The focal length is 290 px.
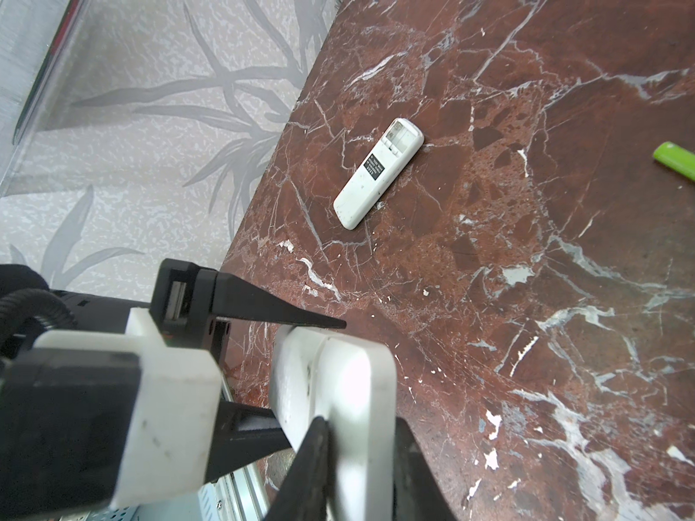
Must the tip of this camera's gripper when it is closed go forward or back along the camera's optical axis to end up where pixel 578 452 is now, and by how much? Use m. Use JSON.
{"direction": "forward", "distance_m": 0.075}

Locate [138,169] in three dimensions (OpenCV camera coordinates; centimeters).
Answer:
(-40.8, -16.7, 58.8)

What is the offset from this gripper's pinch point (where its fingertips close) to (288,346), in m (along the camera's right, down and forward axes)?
(-0.033, -0.007, 0.066)

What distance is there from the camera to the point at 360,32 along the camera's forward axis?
0.508 m

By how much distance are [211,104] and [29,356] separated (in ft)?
2.169

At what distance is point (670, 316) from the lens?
0.521 ft

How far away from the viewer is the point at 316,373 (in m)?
0.115

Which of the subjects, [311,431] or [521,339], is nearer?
[311,431]

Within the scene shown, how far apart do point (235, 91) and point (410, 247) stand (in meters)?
0.548

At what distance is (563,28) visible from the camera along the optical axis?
25.1cm

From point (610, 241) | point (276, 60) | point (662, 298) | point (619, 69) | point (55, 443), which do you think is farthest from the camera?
point (276, 60)

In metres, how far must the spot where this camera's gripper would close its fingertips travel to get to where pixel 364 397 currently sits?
0.023

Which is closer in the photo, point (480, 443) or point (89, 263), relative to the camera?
point (480, 443)

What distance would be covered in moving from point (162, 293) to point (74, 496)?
9.5cm

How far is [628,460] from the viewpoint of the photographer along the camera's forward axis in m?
0.154

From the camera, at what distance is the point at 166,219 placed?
0.644 metres

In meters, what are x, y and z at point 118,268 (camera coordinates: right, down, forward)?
(-0.478, 0.016, 0.630)

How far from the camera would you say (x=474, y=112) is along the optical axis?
11.49 inches

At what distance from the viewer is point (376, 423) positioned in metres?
0.076

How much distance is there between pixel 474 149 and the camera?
0.280 metres

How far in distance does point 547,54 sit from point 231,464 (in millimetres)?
367

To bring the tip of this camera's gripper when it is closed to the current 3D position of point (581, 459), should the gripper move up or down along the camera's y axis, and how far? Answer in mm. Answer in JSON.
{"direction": "down", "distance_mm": 58}

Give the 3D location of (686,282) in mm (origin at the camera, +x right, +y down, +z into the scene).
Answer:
(189, 11, 158)

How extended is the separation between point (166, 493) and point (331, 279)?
0.994 feet

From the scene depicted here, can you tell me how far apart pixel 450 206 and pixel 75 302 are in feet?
0.922

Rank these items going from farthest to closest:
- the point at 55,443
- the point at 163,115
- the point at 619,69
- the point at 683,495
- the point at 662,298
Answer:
the point at 163,115, the point at 619,69, the point at 662,298, the point at 683,495, the point at 55,443
